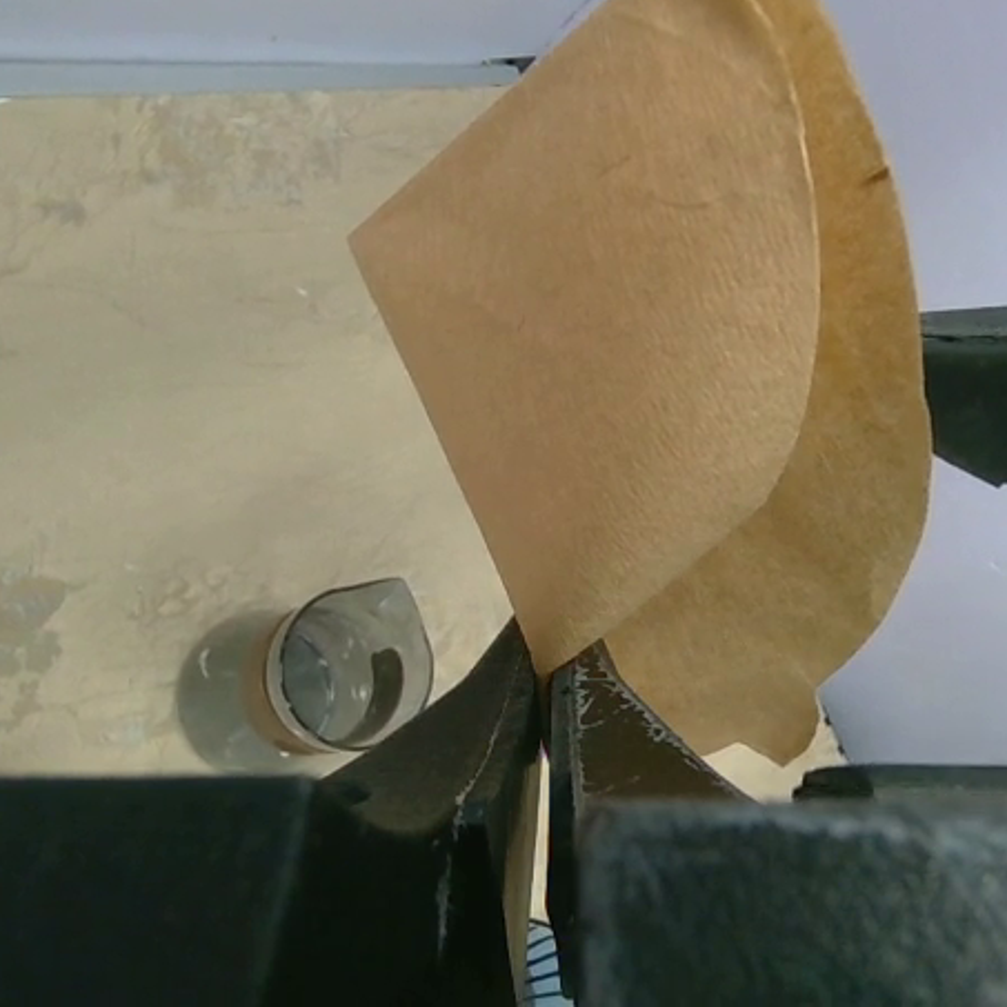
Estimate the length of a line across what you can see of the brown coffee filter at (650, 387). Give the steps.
Real span ~ 6.5 cm
Opposite edges: (457, 474), (907, 272)
Span in pixels = sqrt((907 - 457)**2 + (474 - 272)**2) = 493 px
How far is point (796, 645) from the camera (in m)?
0.137
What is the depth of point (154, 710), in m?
0.436
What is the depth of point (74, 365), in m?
0.459
